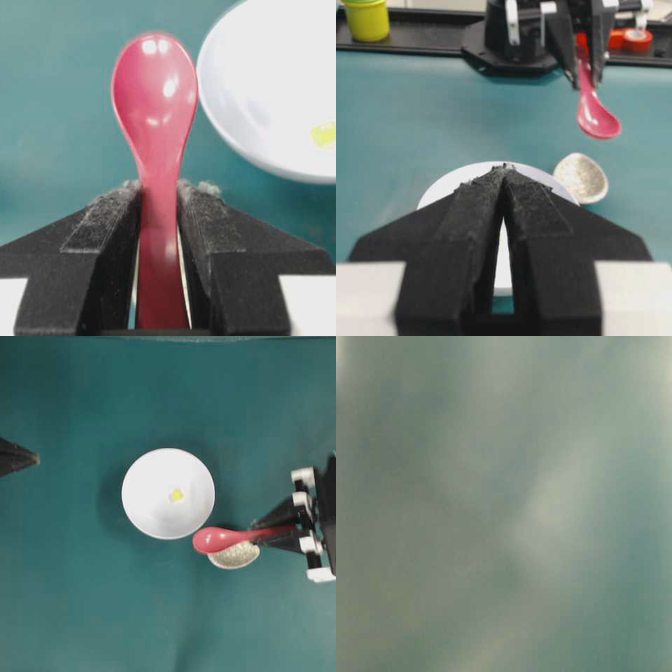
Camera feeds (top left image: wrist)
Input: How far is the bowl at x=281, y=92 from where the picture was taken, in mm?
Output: Roughly 337 millimeters
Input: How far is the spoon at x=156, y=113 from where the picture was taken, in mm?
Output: Roughly 161 millimeters
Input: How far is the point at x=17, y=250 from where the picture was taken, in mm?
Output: Roughly 84 millimeters
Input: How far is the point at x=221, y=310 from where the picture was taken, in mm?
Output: Roughly 77 millimeters
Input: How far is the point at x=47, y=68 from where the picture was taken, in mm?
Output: Roughly 411 millimeters
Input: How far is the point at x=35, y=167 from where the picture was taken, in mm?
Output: Roughly 352 millimeters
